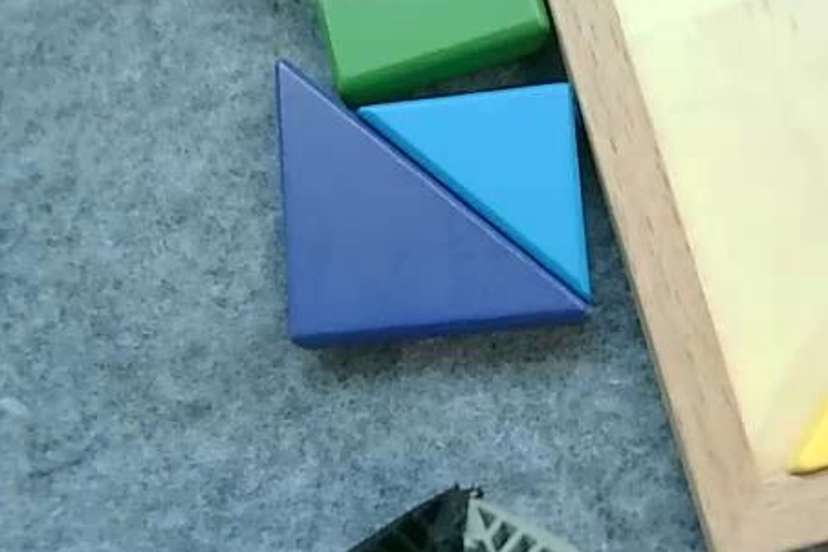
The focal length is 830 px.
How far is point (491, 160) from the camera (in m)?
0.126
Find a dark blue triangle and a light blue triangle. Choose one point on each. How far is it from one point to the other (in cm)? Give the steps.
Dark blue triangle: at (380, 255), depth ≈ 12.7 cm
Light blue triangle: at (497, 153), depth ≈ 12.6 cm
Gap across the image ≈ 2.4 cm
Depth gap = 12.7 - 12.6 = 0.1 cm
Total distance = sqrt(gap across the image^2 + depth gap^2) = sqrt(2.4^2 + 0.1^2) = 2.4 cm
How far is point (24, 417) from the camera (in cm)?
14.3
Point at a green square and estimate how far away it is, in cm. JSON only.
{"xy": [427, 8], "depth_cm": 13.0}
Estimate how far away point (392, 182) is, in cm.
12.8
